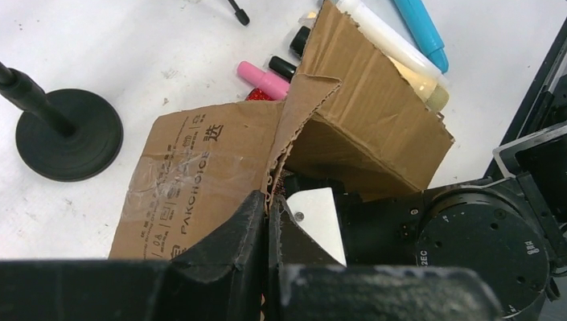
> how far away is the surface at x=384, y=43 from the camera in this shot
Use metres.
0.504 metres
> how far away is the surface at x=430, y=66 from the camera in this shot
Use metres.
0.501 metres
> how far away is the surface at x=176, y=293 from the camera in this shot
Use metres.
0.039 metres
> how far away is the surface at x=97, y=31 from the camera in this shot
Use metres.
0.439 metres
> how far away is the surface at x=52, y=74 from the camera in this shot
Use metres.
0.414 metres
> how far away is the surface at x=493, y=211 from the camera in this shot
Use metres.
0.160 metres
